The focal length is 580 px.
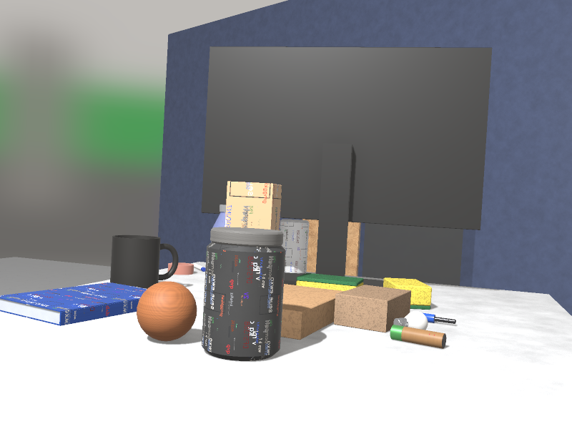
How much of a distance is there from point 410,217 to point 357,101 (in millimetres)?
248

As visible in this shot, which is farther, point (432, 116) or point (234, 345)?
point (432, 116)

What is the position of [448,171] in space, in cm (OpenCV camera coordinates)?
(30.9, -8.1, 109.4)

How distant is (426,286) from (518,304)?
22.0 centimetres

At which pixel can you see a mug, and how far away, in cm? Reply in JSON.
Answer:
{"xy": [139, 260], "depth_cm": 92.8}

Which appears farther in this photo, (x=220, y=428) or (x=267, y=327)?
(x=267, y=327)

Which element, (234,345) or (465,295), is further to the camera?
(465,295)

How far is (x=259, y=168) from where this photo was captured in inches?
45.83

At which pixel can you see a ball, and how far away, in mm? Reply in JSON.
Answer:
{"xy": [166, 311], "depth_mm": 619}

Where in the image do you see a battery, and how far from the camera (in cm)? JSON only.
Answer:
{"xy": [418, 336], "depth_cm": 69.3}

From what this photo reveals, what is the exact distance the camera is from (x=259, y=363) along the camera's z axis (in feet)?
1.91

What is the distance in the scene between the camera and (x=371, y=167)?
112.2 centimetres

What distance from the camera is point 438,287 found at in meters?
1.22

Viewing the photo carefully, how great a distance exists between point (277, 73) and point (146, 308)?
0.67 metres

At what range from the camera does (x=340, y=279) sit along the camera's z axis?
957 mm

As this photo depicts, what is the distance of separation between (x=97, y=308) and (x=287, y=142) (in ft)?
1.80

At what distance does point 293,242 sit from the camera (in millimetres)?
1284

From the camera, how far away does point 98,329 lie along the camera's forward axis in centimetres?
68.3

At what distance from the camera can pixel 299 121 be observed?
1148 mm

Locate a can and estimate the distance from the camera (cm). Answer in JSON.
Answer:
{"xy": [295, 244], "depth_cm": 128.5}

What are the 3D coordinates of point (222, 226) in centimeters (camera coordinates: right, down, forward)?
(-12.0, 2.2, 107.7)
